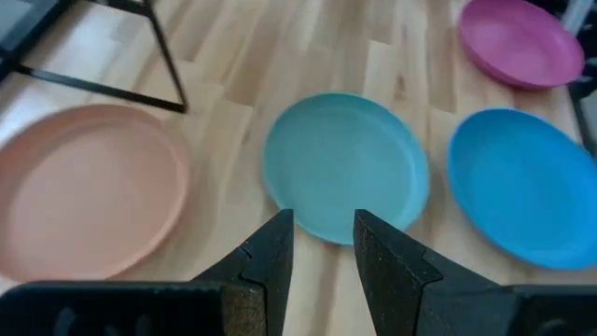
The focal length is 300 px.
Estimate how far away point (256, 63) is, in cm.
40.6
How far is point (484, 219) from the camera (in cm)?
33.9
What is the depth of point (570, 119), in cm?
43.8
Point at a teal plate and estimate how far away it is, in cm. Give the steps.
Pixel: (345, 168)
Opposite edges: (283, 113), (409, 225)
Size in the image = √((409 − 283)² + (225 − 113)²) = 169 px
Actual size ≈ 18.7 cm
Depth = focal length × actual size / size in the image = 300 × 18.7 / 169 = 33.2 cm
